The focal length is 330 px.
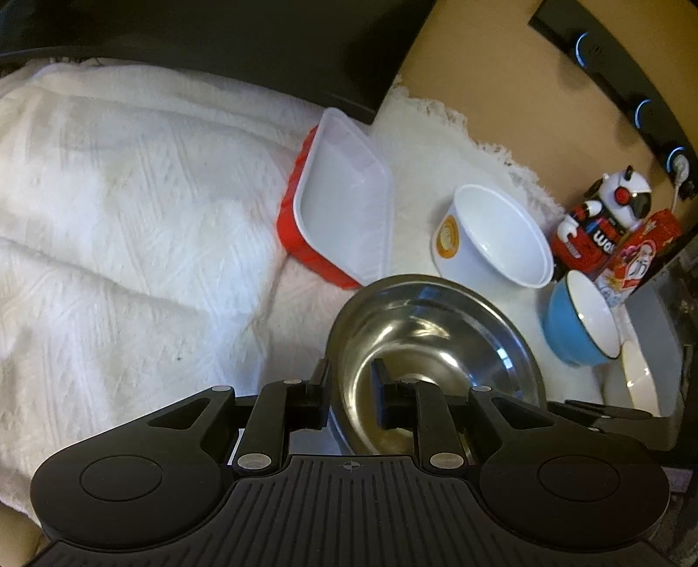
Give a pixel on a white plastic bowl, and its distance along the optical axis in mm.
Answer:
(497,236), 404 mm

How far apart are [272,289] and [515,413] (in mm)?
194

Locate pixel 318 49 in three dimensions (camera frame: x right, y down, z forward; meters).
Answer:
(-0.034, -0.246, 0.272)

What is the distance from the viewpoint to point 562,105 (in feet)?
1.20

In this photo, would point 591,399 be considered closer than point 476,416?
No

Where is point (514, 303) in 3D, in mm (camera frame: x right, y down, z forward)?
(216, 24, 391)

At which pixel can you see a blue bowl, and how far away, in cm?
[580,323], 31.2 cm

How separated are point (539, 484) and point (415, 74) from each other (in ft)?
1.58

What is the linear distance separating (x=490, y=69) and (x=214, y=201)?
407 millimetres

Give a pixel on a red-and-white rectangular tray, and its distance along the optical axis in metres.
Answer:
(336, 205), 0.317 metres

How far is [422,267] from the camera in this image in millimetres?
358

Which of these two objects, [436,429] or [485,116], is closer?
[436,429]

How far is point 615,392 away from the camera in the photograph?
326 mm

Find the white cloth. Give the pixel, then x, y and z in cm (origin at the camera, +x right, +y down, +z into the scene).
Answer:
(131, 218), at (-18.0, -5.5, 21.8)

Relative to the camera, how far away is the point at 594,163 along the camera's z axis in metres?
0.42

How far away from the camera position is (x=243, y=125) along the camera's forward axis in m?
0.30

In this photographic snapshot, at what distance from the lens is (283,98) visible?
341 mm

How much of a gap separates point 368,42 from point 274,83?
11.2 centimetres

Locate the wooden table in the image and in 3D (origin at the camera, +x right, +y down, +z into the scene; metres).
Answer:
[502,87], at (0.221, -0.289, 0.373)

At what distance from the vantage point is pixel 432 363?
218mm

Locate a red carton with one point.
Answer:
[641,249]

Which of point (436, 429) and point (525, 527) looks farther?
point (436, 429)

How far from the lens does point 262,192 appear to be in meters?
0.27
